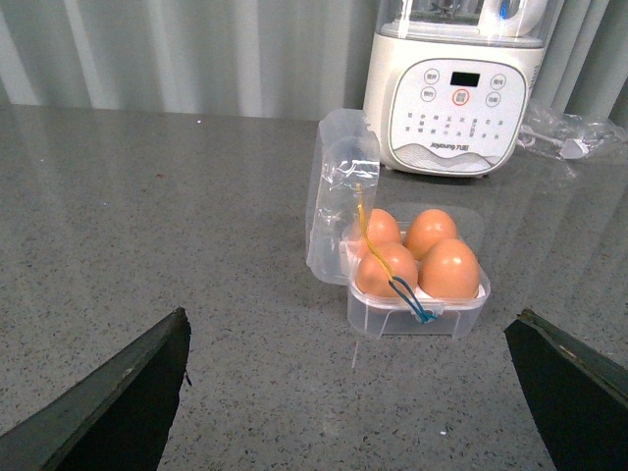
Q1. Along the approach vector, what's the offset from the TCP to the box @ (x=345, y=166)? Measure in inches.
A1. 5.8

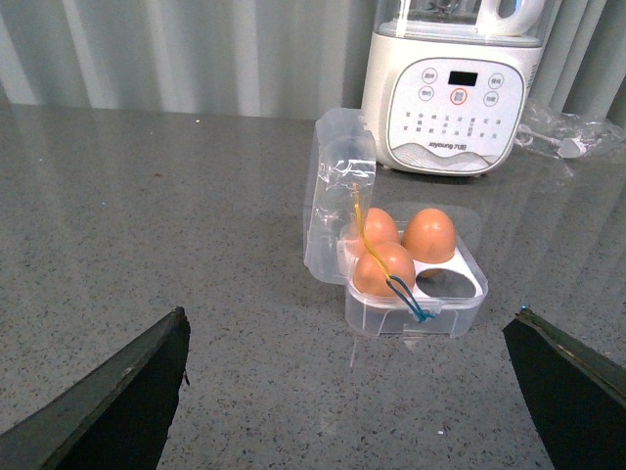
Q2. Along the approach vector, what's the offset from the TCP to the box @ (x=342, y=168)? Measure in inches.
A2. 5.7

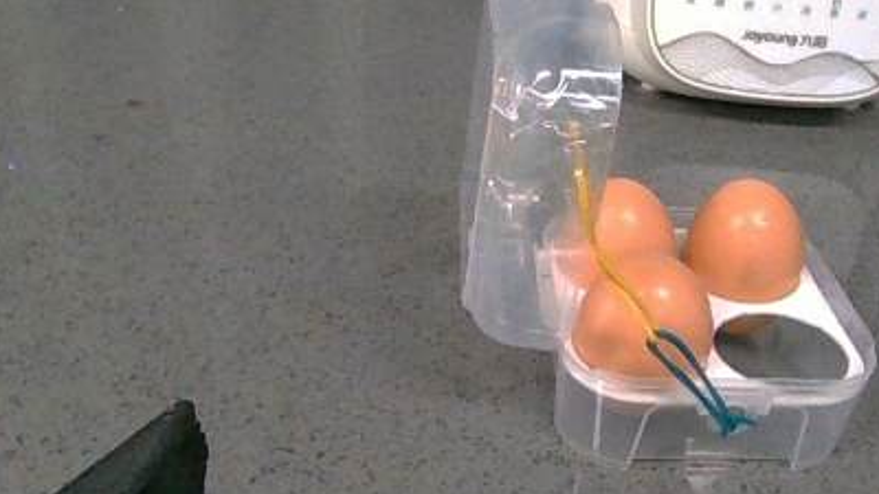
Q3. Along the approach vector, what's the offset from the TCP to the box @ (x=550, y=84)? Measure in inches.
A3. 5.7

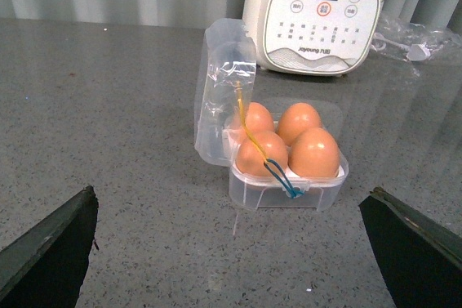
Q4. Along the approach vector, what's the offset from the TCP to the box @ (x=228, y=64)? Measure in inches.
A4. 5.7

